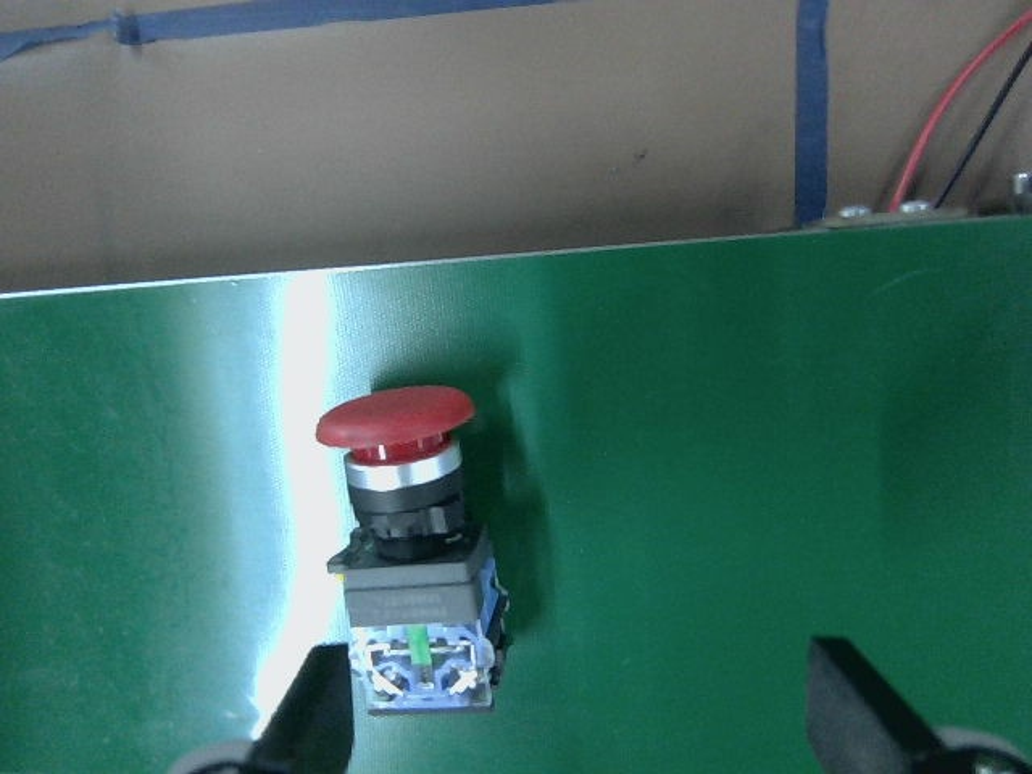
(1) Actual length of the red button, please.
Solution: Best guess, 1.5 inches.
